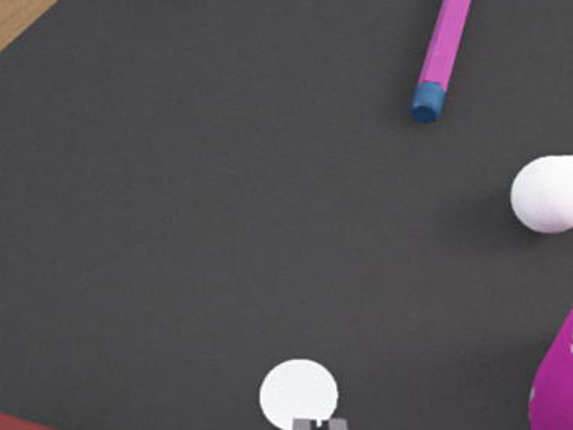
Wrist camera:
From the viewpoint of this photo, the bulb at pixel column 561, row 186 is 207 millimeters away.
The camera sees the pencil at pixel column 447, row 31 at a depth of 272 millimeters.
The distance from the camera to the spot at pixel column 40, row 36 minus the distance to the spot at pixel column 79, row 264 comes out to 75 millimeters.
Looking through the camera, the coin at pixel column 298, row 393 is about 195 millimeters away.
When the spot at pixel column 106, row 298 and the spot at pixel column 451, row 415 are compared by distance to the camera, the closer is the spot at pixel column 451, row 415.
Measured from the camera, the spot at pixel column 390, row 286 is 217 millimeters away.
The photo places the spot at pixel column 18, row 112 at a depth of 278 millimeters.
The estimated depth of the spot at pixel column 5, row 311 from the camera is 222 millimeters.
